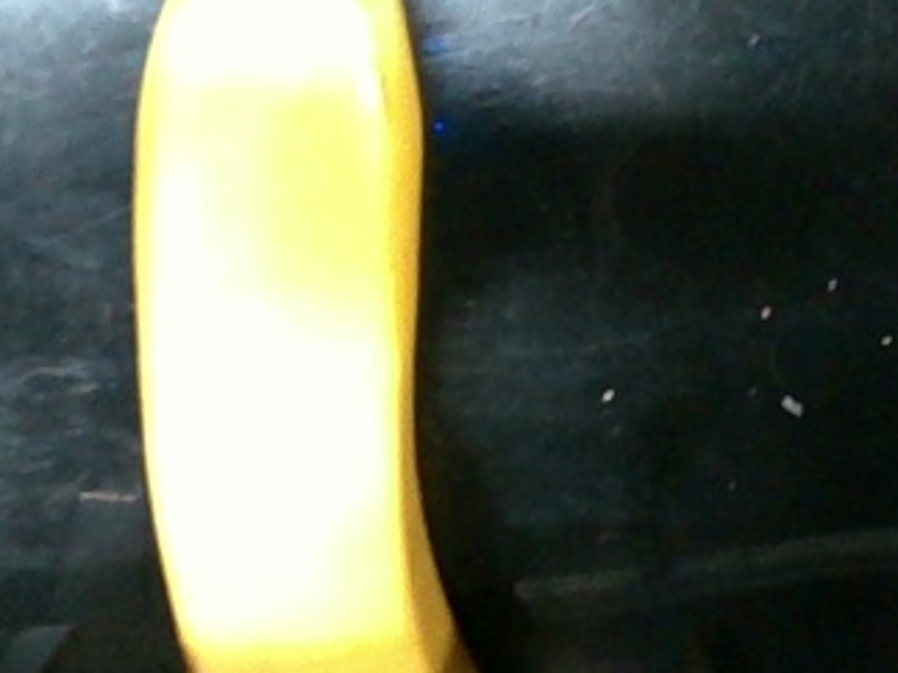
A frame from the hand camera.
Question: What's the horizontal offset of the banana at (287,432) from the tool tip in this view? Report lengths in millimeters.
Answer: left by 10 mm

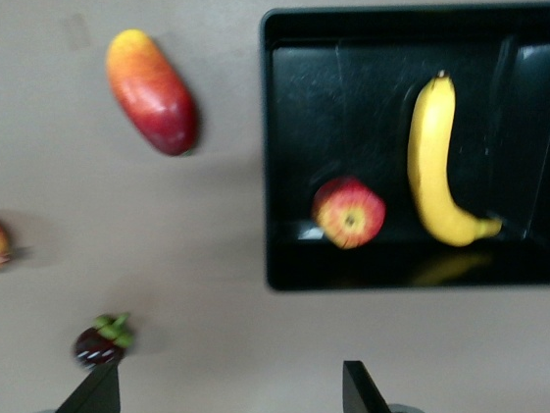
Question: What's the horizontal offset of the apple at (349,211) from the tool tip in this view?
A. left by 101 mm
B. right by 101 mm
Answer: B.

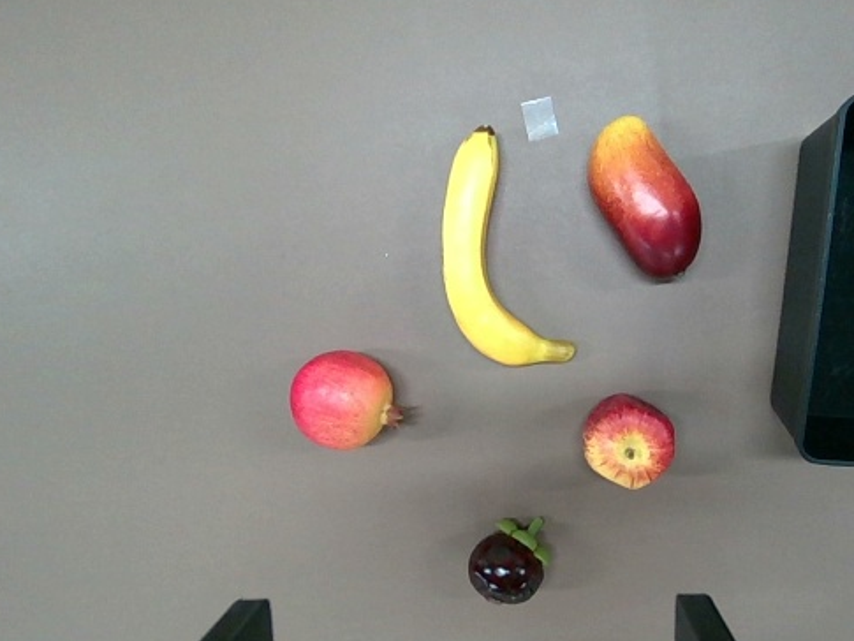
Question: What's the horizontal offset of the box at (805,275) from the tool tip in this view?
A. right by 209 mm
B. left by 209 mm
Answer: A.

